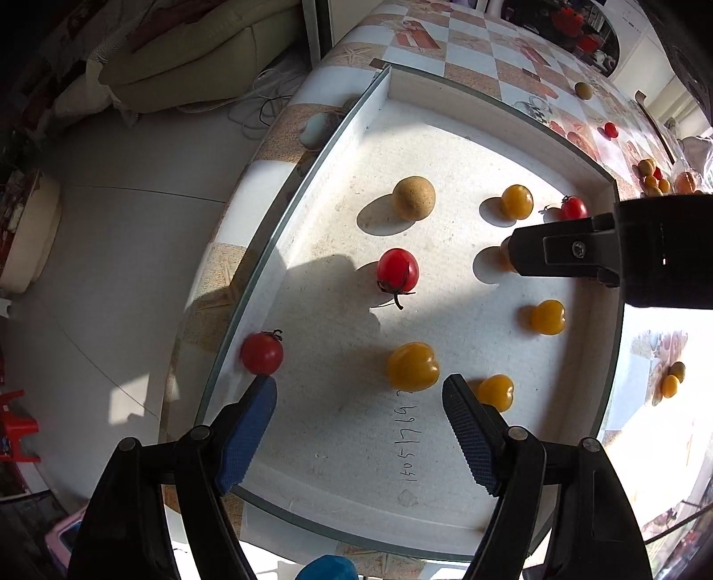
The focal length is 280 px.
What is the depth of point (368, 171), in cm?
16.6
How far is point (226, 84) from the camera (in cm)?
67.8
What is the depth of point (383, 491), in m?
0.130
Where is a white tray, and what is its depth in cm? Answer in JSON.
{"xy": [328, 470], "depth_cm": 13.3}
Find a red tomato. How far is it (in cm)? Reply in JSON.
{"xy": [261, 351], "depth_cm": 12.9}
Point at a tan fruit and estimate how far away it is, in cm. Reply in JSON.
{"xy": [414, 194], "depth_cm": 13.5}
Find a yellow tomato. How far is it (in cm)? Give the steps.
Position in the image: (412, 365)
Edge pixels: (388, 375), (436, 359)
Apparent size = sqrt((436 - 388)^2 + (375 - 359)^2) = 51 px
Actual size ≈ 2.3 cm
Depth = focal length * actual size / apparent size = 280 * 2.3 / 51 = 12.6 cm
